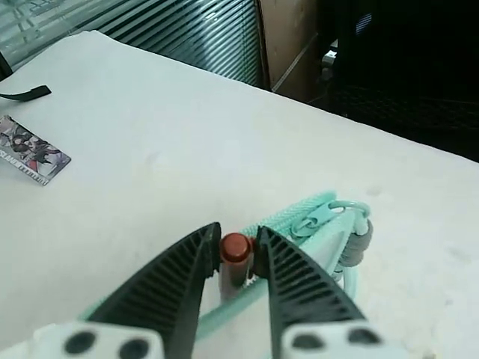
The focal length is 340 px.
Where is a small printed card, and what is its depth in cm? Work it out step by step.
Position in the image: (30, 155)
Edge pixels: (15, 167), (37, 136)
Size in the image = sqrt((37 - 15)**2 + (167 - 136)**2) = 38 px
Actual size ~ 5.1 cm
Distance = focal length * actual size / size in the image = 340 * 5.1 / 38 = 45.6 cm
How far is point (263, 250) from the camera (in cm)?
12.2
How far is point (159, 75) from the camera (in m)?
0.60
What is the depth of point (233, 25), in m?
1.17
